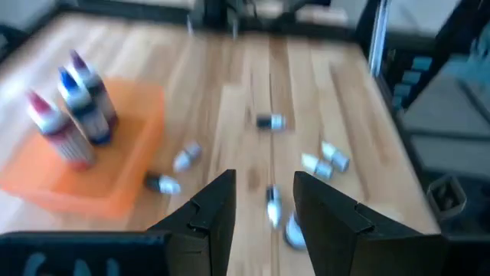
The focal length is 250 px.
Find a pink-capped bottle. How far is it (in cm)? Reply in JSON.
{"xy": [60, 131], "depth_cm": 28.5}
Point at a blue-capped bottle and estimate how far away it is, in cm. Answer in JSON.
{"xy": [87, 114], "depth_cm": 31.5}
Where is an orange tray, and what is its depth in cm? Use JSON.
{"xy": [97, 192], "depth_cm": 32.3}
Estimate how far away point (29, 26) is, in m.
0.515
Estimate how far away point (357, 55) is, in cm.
60.4
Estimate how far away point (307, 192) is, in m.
0.088
